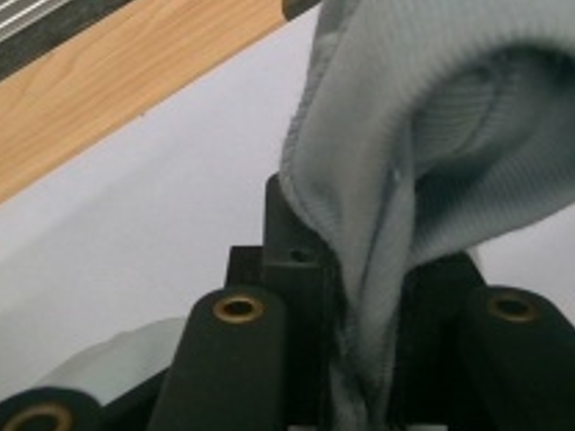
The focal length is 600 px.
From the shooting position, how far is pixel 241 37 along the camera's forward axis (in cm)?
42.2

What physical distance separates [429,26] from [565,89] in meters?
0.019

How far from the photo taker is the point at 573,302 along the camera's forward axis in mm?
337

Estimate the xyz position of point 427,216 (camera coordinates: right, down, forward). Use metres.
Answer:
(0.020, 0.000, 0.085)

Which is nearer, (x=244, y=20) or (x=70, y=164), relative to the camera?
(x=70, y=164)

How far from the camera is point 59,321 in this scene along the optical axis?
13.98 inches

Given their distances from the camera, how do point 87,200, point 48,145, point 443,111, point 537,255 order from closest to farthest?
point 443,111
point 537,255
point 87,200
point 48,145

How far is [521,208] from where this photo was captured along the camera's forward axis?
0.082 meters

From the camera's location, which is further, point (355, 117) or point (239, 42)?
point (239, 42)

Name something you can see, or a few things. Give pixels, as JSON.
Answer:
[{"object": "ribbed cuff", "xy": [465, 84]}]

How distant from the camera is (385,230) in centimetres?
7.7

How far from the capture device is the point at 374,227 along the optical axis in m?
0.077

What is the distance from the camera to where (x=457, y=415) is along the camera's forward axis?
74 mm

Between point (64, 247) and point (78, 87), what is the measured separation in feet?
0.406

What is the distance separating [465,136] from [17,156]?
1.293 ft

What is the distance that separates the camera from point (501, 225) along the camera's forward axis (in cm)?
8.3

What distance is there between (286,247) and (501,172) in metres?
0.031

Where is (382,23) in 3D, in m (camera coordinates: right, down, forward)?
(0.011, -0.023, 0.069)
